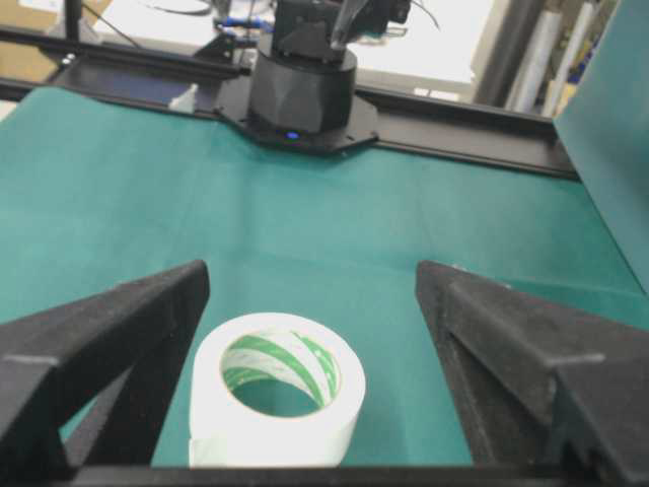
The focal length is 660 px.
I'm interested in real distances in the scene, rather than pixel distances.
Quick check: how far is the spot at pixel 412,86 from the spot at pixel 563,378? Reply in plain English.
From the spot at pixel 412,86 to the spot at pixel 563,378 it is 132.2 cm.
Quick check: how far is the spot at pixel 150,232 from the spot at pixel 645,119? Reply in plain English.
From the spot at pixel 150,232 to the spot at pixel 645,119 it is 53.8 cm.
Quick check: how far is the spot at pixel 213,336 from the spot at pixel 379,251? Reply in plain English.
From the spot at pixel 213,336 to the spot at pixel 379,251 it is 29.0 cm.
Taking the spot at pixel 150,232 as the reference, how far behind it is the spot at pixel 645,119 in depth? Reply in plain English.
From the camera, the spot at pixel 645,119 is more distant than the spot at pixel 150,232 by 13.5 cm.
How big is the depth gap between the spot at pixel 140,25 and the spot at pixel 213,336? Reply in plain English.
Seen from the camera, the spot at pixel 140,25 lies further off than the spot at pixel 213,336 by about 91.2 cm.
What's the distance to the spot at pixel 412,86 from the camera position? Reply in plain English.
The range from the camera to the spot at pixel 412,86 is 134.8 cm.
